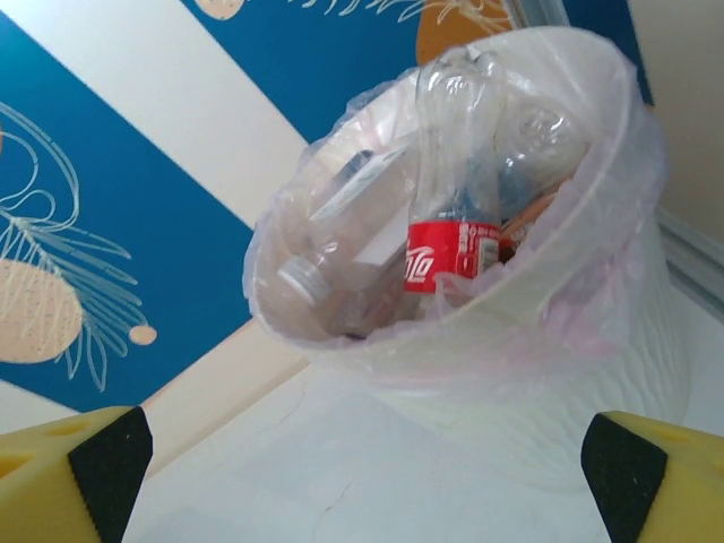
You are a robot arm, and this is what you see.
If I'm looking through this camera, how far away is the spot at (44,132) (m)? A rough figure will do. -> The spot at (44,132) has a depth from the camera of 0.44m.
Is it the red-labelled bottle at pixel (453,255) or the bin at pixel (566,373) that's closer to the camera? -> Between the bin at pixel (566,373) and the red-labelled bottle at pixel (453,255), the nearer to the camera turns out to be the bin.
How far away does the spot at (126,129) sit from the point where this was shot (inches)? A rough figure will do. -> The spot at (126,129) sits 18in from the camera.
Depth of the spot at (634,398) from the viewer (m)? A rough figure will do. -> Measured from the camera, the spot at (634,398) is 0.29m away.
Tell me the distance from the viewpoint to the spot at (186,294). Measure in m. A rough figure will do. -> The distance between the lens and the spot at (186,294) is 0.59m.
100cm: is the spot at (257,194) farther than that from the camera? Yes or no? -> No.
